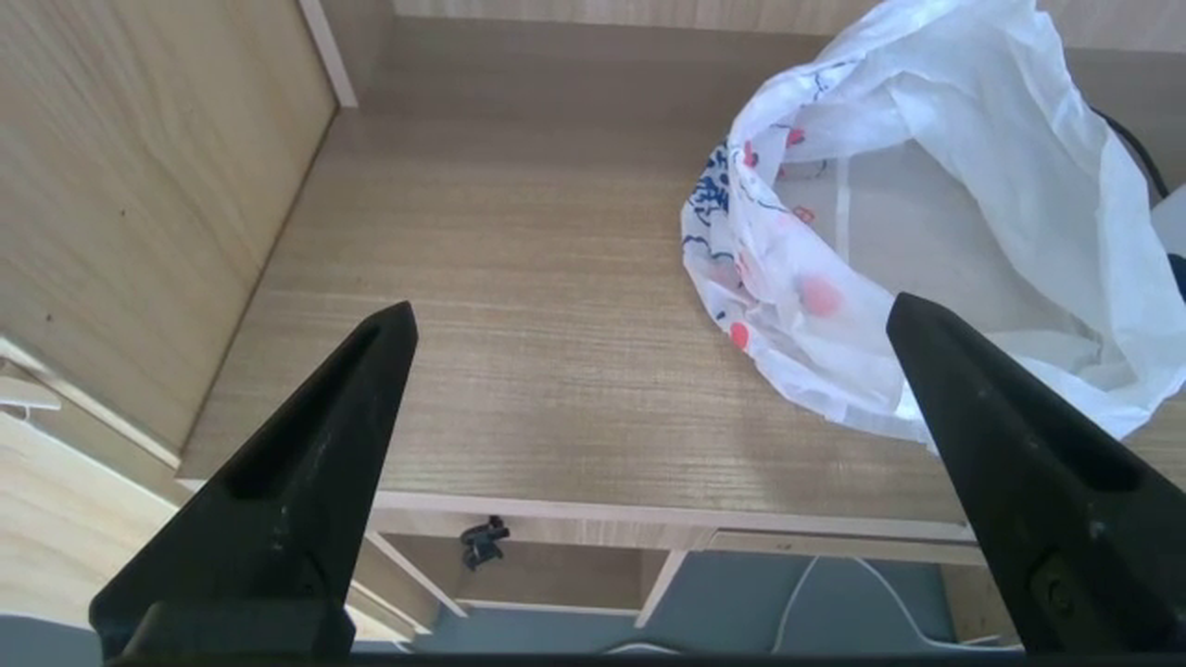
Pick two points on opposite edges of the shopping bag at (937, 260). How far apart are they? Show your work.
Physical size ≈ 24.2 cm
Edges: (760, 370), (1127, 143)
Size in pixels = √((1127 − 760)² + (370 − 143)²) = 432 px
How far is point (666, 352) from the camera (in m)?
0.366
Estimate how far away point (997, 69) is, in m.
0.393
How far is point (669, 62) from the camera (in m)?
0.526
